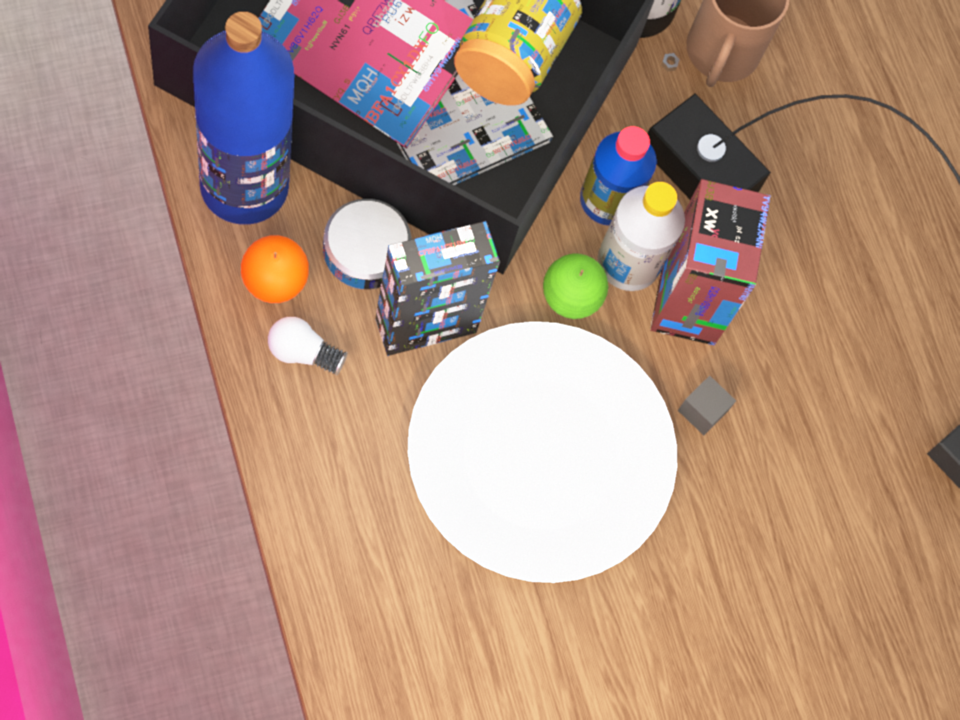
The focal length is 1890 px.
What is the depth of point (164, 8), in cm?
179.0
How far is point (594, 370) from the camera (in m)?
1.834
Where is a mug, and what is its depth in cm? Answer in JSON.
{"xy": [731, 41], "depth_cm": 187.8}
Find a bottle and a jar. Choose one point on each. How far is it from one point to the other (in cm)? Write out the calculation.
Bottle: at (616, 172), depth: about 180.7 cm
Jar: at (514, 46), depth: about 176.9 cm
Offset in the image plane: about 15.1 cm
Depth offset = 180.7 - 176.9 = 3.8 cm
Distance = sqrt(offset in the image plane^2 + depth offset^2) = sqrt(15.1^2 + 3.8^2) = 15.6 cm
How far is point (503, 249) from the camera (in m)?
1.818
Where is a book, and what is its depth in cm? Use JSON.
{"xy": [373, 55], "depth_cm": 187.4}
